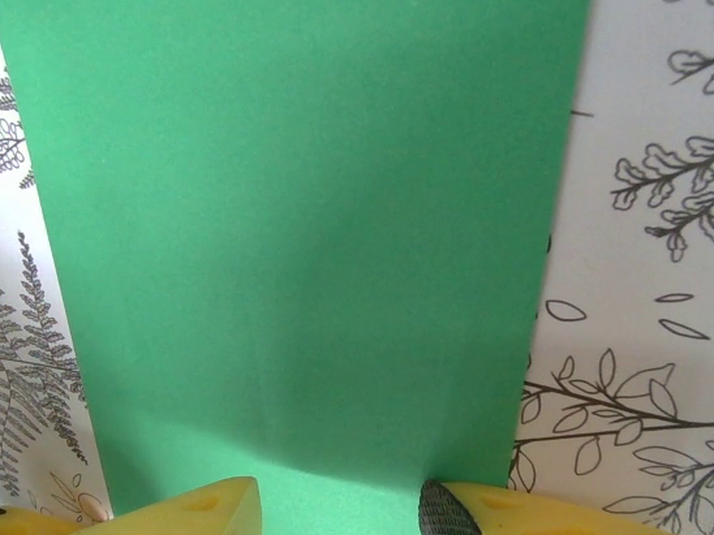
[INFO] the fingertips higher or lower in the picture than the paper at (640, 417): lower
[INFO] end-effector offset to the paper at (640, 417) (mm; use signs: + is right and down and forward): 40, -27, -13
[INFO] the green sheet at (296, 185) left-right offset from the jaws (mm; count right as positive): -9
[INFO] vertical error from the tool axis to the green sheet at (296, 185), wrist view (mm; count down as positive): -55
